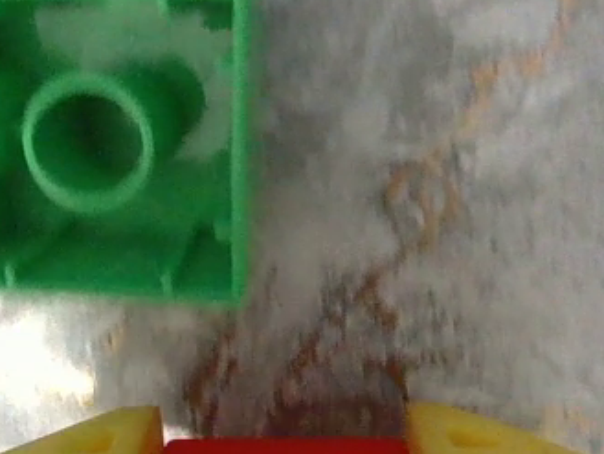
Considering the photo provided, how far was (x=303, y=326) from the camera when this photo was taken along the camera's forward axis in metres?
0.098

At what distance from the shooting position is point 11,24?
83 millimetres

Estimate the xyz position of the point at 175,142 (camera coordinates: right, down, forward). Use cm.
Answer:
(-1.4, -0.9, 7.8)

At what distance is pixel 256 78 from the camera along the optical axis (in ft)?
0.268

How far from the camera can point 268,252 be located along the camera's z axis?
0.095m

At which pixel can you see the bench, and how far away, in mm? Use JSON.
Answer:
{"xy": [564, 6], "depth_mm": 84}

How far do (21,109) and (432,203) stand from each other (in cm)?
5.1

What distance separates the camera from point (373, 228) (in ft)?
0.306

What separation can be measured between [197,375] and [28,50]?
0.049 m

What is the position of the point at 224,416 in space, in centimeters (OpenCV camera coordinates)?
(-1.1, 2.6, 10.3)

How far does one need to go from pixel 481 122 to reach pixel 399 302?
0.085 feet

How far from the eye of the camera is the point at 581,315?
0.096m

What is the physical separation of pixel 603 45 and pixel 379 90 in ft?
0.089

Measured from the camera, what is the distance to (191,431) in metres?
0.104

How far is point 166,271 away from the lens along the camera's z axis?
0.073 m

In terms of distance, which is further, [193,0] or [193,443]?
[193,443]
